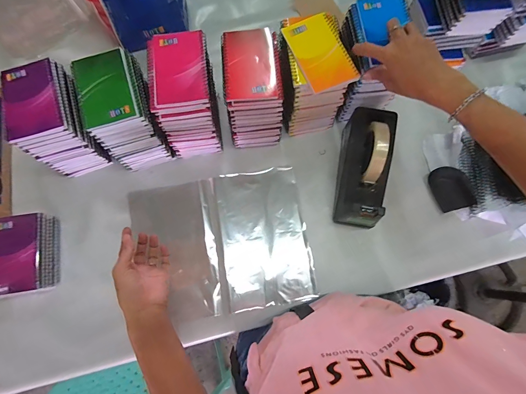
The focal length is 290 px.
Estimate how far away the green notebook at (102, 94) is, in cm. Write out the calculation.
Opposite edges: (96, 54), (114, 123)
Actual span ≈ 11.2 cm
Span in pixels = √((114 − 96)² + (123 − 54)²) = 71 px
Distance from the camera = focal length × actual span / span in pixels = 290 × 11.2 / 71 = 45.7 cm
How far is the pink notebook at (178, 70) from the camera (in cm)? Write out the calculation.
Opposite edges: (178, 32), (178, 107)
Actual span ≈ 12.0 cm
Span in pixels = 107 − 32 = 75 px
Distance from the camera = focal length × actual span / span in pixels = 290 × 12.0 / 75 = 46.4 cm
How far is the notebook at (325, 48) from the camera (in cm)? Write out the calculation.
Opposite edges: (304, 17), (335, 87)
Actual span ≈ 12.7 cm
Span in pixels = √((335 − 304)² + (87 − 17)²) = 77 px
Distance from the camera = focal length × actual span / span in pixels = 290 × 12.7 / 77 = 47.8 cm
